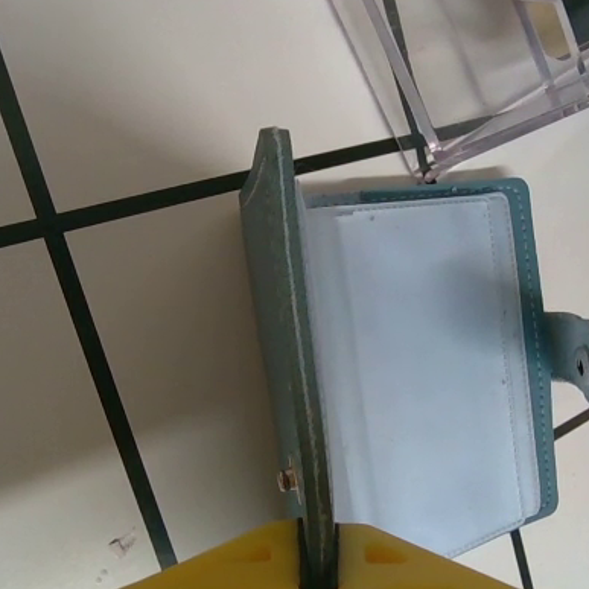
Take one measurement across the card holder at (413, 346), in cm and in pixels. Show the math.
Actual size ~ 10.5 cm
Edges: (403, 188), (467, 548)
Apparent size = sqrt((467 - 403)**2 + (548 - 188)**2) = 366 px
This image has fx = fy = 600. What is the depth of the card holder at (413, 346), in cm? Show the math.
Depth = focal length * actual size / apparent size = 600 * 10.5 / 366 = 17.2 cm
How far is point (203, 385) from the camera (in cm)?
14.0
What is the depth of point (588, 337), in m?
0.160
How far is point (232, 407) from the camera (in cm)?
14.3
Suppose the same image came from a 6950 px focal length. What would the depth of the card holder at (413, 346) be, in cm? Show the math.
Depth = focal length * actual size / apparent size = 6950 * 10.5 / 366 = 199.4 cm
